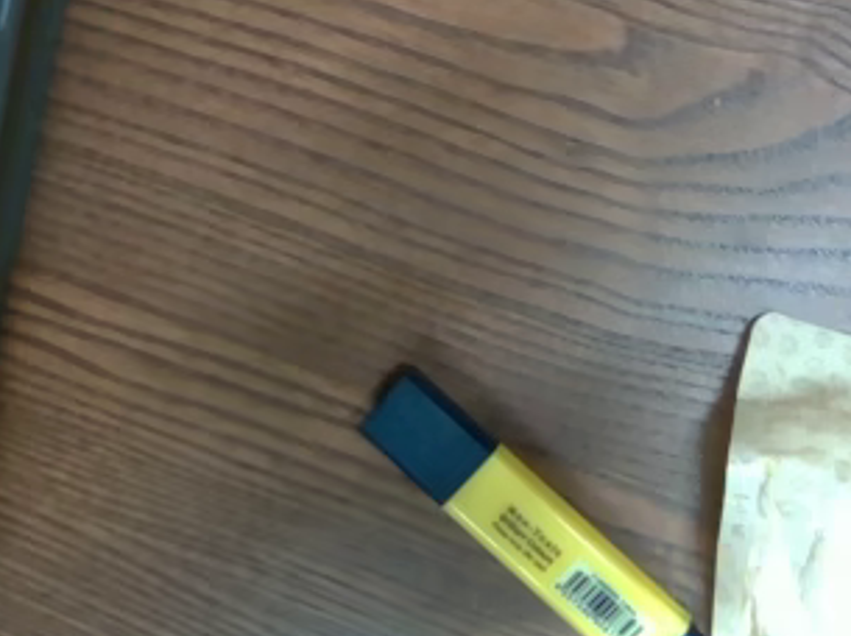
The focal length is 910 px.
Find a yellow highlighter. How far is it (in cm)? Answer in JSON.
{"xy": [436, 444], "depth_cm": 25.1}
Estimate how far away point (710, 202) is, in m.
0.252
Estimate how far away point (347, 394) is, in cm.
26.9
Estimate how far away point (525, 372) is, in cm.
26.3
